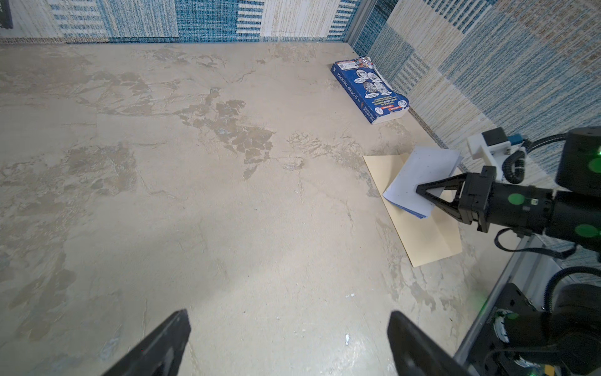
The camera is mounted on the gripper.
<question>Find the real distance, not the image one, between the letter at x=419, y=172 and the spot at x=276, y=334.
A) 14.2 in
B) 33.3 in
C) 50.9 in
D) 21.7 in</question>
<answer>A)</answer>
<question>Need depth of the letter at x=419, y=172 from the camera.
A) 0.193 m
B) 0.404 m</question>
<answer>B)</answer>
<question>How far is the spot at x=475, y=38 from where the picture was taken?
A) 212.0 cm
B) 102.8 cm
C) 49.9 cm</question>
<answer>C)</answer>
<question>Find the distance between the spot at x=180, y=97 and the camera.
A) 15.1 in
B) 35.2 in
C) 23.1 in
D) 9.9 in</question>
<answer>A)</answer>
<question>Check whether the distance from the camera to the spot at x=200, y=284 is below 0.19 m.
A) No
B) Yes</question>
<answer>A)</answer>
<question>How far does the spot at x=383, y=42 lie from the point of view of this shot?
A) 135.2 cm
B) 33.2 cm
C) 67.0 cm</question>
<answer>C)</answer>
